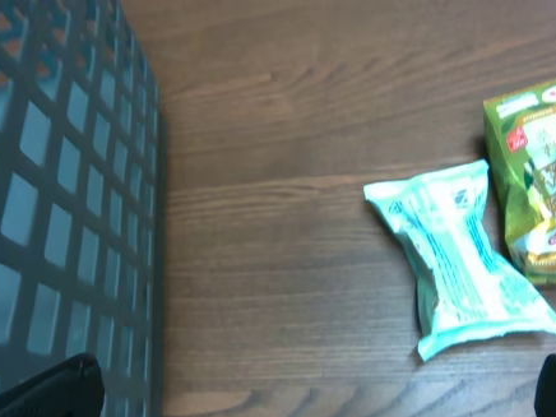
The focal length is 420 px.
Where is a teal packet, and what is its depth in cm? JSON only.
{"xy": [481, 304], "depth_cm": 24.0}
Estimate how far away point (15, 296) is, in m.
0.144
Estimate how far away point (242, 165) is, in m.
0.356
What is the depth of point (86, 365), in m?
0.085
